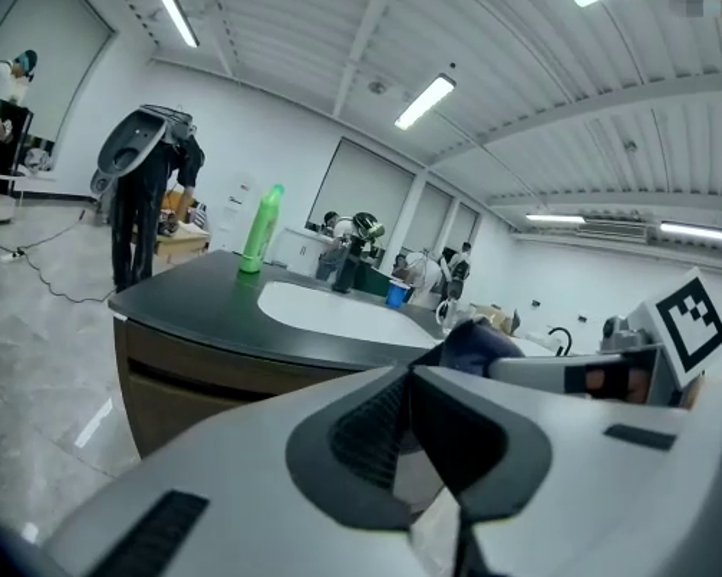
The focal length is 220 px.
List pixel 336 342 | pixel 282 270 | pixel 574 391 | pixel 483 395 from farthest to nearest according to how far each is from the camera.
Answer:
pixel 282 270 → pixel 336 342 → pixel 574 391 → pixel 483 395

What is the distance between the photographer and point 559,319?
10.928 ft

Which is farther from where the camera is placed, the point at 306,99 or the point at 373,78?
the point at 306,99

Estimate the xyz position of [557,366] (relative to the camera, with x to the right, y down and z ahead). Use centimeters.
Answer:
(12.8, 5.8, 10.7)

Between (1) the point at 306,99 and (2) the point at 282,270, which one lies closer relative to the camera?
(2) the point at 282,270

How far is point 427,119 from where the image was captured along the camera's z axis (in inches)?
96.52

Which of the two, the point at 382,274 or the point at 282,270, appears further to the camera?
the point at 382,274

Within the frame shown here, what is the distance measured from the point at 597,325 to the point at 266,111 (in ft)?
22.698

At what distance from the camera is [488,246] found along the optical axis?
14.455 feet

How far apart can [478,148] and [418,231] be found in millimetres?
2013

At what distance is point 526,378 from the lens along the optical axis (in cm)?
12.7

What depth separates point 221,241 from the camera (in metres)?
3.192

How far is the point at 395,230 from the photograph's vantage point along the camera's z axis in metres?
4.016

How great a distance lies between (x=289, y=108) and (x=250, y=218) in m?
1.944

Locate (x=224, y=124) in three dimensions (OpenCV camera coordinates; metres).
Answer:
(-2.299, -2.485, 2.724)

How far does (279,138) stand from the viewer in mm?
3038

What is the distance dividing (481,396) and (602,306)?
4.921 m

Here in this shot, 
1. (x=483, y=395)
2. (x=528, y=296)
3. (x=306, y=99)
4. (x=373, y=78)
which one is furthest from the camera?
(x=528, y=296)

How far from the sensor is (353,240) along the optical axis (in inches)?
27.01

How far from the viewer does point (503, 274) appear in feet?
15.339

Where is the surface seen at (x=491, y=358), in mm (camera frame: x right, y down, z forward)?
(104, 60, 155)

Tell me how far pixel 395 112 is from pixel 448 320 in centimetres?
332.0

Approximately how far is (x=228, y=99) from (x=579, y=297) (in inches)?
285.42
